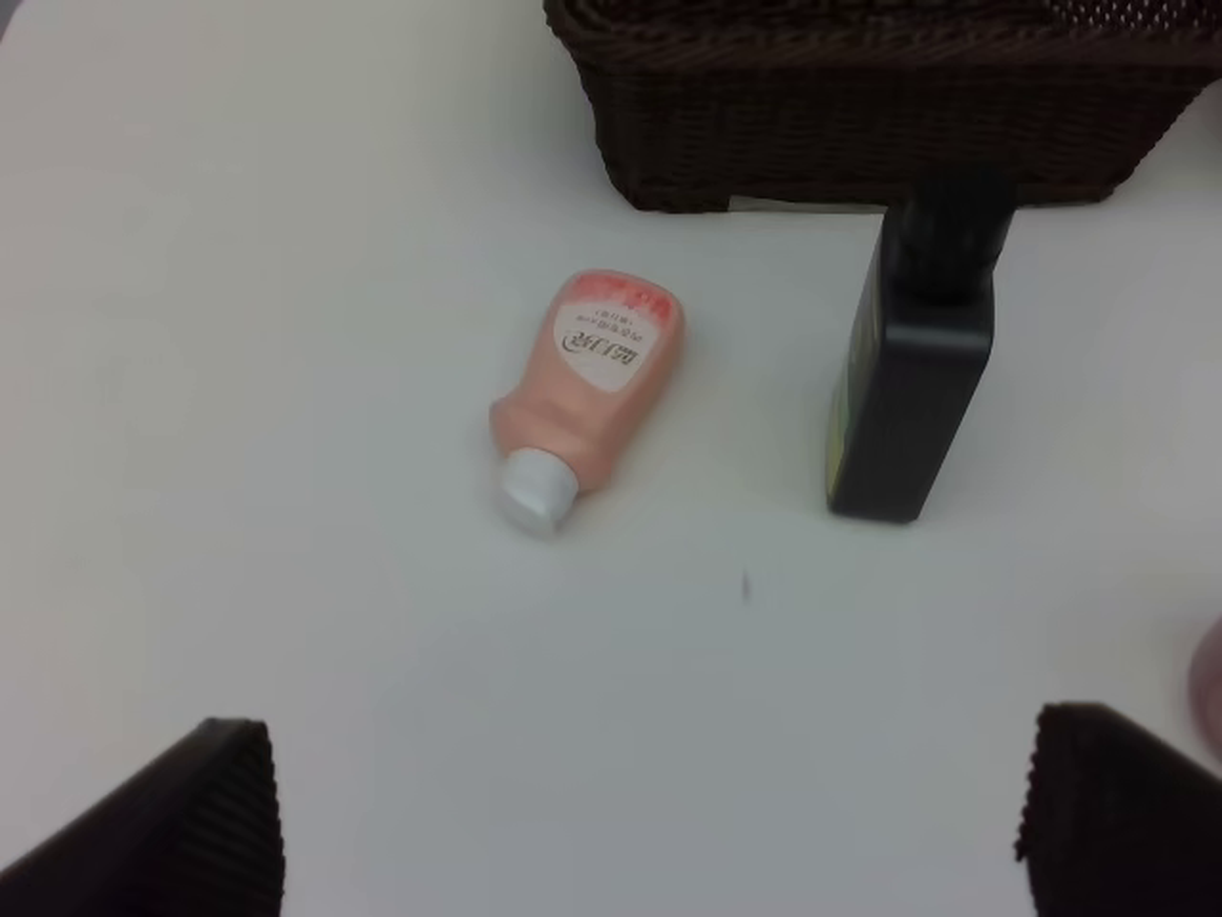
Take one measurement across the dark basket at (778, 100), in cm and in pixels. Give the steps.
True span ≈ 24.4 cm
Opposite edges: (592, 106), (1184, 106)
Apparent span = 1184 - 592 = 592 px
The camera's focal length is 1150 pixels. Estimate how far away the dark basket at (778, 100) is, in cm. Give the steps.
Depth = focal length * true span / apparent span = 1150 * 24.4 / 592 = 47.4 cm
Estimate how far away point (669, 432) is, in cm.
45.6
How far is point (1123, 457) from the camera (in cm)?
45.6
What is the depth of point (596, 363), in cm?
43.5
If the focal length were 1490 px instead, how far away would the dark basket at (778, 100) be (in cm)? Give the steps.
Depth = focal length * true span / apparent span = 1490 * 24.4 / 592 = 61.4 cm
